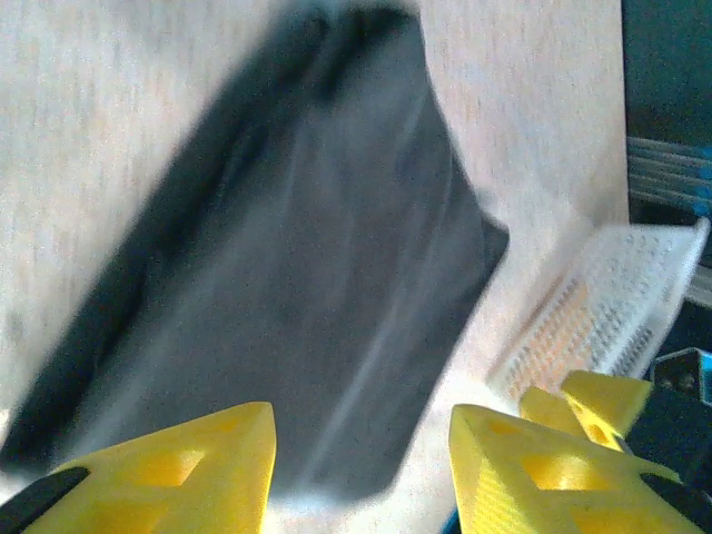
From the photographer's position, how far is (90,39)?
5.48 inches

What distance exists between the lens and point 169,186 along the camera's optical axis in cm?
17.2

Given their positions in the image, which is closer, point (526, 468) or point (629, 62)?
point (526, 468)

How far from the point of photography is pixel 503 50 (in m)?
0.285

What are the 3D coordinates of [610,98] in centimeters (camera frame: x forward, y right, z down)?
(43.0, 25.5, -16.8)

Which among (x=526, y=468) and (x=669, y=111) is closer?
(x=526, y=468)

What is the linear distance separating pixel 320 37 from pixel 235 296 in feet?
0.397

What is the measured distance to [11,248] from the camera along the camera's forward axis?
0.147 m

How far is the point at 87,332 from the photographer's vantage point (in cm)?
17.2

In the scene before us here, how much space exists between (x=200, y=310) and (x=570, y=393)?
0.192 metres

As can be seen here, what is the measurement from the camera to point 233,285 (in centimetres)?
19.0

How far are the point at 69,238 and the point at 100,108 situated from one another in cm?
4.9

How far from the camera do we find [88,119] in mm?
148

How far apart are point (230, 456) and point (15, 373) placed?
147mm

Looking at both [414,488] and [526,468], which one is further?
[414,488]

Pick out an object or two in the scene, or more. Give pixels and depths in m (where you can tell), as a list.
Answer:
- basket (634, 289): 0.469 m
- grey t-shirt (302, 256)

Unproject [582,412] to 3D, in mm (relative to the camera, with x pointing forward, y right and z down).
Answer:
(226, 119, 77)

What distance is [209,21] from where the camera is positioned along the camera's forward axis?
0.527ft
